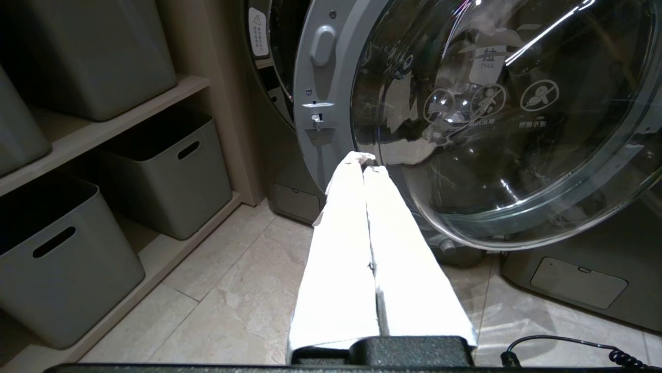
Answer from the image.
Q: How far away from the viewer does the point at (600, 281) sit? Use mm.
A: 744 mm
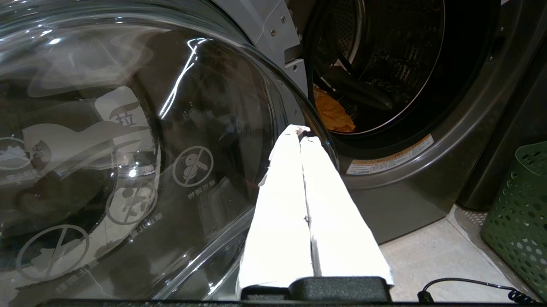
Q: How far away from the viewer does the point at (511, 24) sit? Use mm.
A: 571 mm
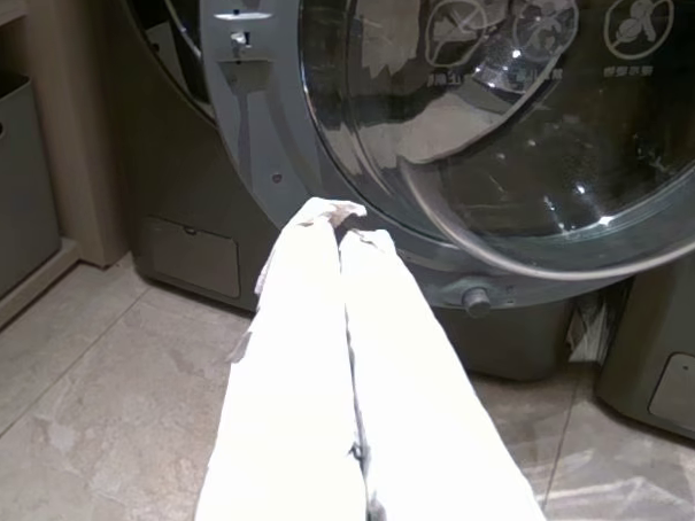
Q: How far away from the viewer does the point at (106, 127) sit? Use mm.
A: 1157 mm
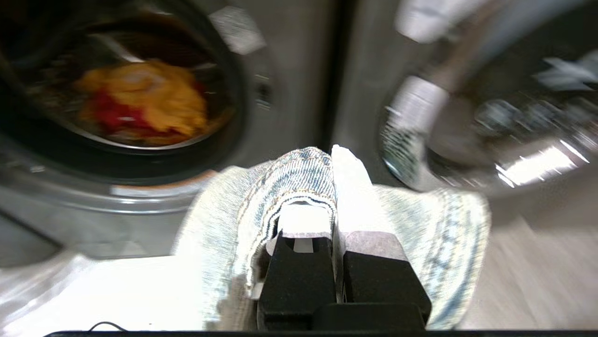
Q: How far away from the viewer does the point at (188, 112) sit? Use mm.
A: 831 mm
